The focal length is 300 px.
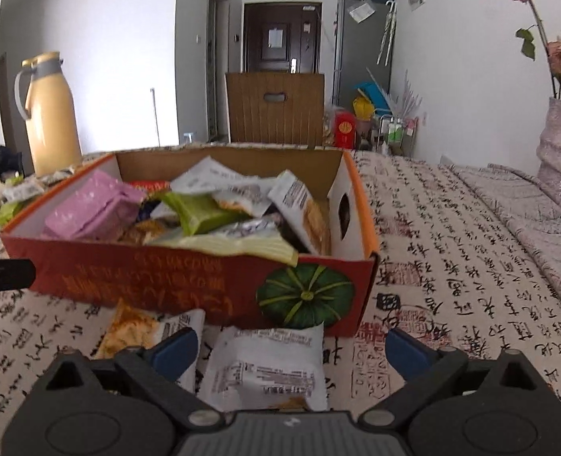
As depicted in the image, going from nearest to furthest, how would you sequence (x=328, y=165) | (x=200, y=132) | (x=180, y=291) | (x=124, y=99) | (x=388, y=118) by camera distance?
(x=180, y=291), (x=328, y=165), (x=388, y=118), (x=124, y=99), (x=200, y=132)

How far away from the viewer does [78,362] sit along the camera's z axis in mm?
66

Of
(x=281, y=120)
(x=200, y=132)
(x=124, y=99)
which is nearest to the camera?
(x=281, y=120)

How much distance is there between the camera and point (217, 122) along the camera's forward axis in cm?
370.6

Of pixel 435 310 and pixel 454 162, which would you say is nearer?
pixel 435 310

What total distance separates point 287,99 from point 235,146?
33.80 inches

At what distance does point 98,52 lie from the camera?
88.40 inches

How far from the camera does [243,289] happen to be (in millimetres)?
176

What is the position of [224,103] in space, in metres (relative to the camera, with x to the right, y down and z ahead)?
(-0.746, -1.669, 3.690)

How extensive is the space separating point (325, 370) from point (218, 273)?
0.090 m

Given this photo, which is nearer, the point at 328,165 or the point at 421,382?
the point at 421,382

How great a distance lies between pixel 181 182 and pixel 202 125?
3.369 metres

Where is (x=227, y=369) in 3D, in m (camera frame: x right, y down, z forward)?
(-0.030, 0.077, 0.149)

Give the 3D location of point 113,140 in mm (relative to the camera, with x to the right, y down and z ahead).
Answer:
(-1790, -982, 2746)

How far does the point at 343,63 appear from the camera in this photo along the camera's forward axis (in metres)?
2.581

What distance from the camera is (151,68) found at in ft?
7.711

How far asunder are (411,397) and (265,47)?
4.924 metres

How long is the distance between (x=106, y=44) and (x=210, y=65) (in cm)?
136.3

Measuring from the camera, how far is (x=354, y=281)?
16.4 cm

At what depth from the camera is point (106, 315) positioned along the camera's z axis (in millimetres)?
206

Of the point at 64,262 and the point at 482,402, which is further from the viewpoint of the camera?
the point at 64,262

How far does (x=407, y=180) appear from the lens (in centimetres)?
48.5

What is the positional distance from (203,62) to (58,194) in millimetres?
3357
